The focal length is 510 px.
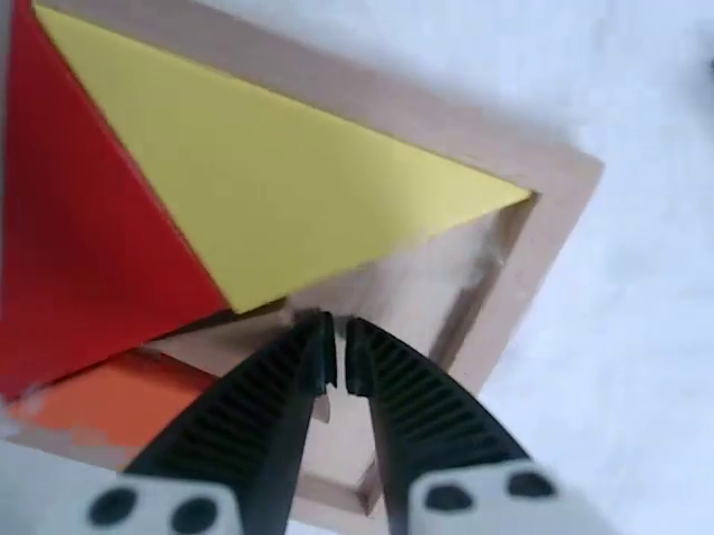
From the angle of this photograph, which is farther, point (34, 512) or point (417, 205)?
point (34, 512)

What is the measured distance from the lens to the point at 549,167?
4.32 inches

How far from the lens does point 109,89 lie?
0.11 meters

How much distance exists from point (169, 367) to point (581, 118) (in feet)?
0.39

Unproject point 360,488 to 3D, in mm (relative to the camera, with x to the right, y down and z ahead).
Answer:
(3, 71, 159)

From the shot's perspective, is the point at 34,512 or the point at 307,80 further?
the point at 34,512

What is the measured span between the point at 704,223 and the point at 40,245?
155 mm

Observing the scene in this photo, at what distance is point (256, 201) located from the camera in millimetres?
114

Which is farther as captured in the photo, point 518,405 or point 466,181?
point 518,405

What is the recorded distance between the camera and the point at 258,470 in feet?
0.27

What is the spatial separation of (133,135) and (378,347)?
7.1 centimetres

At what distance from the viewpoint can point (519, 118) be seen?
11.2 cm

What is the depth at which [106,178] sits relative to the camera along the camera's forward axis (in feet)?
0.37

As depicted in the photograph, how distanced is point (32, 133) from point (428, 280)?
0.314ft

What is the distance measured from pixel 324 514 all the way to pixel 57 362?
0.289ft

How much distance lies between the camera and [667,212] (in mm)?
119

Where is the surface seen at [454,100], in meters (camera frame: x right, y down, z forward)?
(0.023, -0.035, 0.111)

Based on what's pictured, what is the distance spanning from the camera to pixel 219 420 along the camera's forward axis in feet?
0.30

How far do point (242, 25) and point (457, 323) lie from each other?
3.39 inches

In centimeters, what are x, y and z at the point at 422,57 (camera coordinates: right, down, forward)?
(1.5, -4.3, 10.9)

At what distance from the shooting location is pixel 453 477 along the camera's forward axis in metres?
0.08
